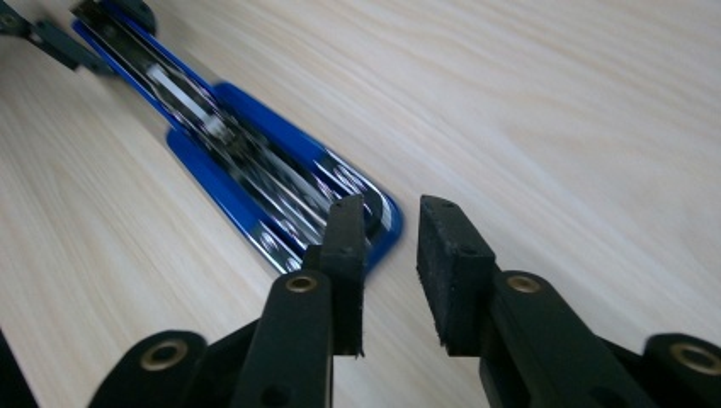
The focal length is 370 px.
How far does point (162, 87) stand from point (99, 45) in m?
0.049

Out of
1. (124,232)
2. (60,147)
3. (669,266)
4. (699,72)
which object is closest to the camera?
(669,266)

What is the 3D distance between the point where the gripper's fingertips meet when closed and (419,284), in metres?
0.055

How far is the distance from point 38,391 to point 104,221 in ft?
0.278

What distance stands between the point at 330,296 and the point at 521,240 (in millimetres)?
116

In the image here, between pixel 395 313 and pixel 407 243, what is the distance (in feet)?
0.099

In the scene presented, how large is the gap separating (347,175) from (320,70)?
0.238 feet

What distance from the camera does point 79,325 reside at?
0.599ft

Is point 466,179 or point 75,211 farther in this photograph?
point 75,211

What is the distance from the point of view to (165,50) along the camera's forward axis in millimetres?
194

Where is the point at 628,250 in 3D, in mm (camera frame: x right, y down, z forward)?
(107, 19, 146)

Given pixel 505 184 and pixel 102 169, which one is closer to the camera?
pixel 505 184

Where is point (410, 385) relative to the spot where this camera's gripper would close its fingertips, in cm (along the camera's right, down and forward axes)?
(1.1, 6.5, 3.3)

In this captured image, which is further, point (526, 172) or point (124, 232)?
point (124, 232)

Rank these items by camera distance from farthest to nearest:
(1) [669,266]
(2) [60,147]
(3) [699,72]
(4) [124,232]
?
(2) [60,147] → (4) [124,232] → (3) [699,72] → (1) [669,266]

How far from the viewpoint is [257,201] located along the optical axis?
0.565ft

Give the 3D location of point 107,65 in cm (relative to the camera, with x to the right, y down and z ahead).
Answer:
(-13.5, -7.4, 19.7)

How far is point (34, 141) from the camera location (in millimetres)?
232

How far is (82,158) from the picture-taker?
0.219 meters

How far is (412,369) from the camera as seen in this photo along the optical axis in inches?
5.78

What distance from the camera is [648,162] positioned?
0.155m

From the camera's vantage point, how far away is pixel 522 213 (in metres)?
0.158

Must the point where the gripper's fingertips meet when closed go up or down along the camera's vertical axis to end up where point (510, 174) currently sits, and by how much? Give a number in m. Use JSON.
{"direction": "up", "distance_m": 0.020}

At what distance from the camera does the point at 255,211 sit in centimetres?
17.1

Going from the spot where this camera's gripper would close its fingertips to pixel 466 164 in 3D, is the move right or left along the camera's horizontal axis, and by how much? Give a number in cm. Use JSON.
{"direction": "right", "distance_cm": 4.0}

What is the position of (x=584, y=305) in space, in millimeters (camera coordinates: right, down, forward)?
(87, 39, 142)

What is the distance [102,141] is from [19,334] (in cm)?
11.0
